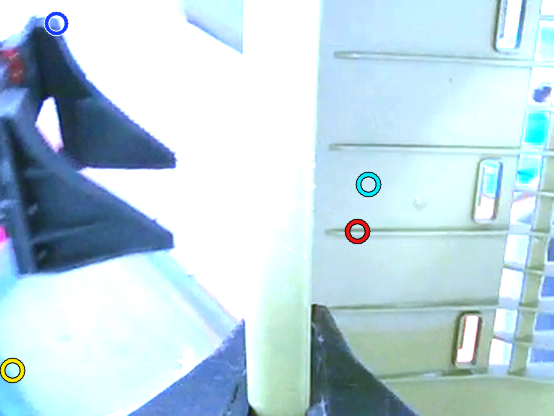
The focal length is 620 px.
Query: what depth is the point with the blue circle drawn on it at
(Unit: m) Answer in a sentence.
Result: The point with the blue circle drawn on it lies at roughly 0.404m from the camera.
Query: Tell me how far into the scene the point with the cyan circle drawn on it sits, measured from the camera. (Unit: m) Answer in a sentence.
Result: Looking through the camera, the point with the cyan circle drawn on it is about 0.203m away.
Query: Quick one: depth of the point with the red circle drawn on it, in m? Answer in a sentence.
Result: From the lens, the point with the red circle drawn on it is about 0.206m away.
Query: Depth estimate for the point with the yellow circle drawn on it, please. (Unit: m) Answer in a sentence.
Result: The distance from the camera to the point with the yellow circle drawn on it is 0.742m.
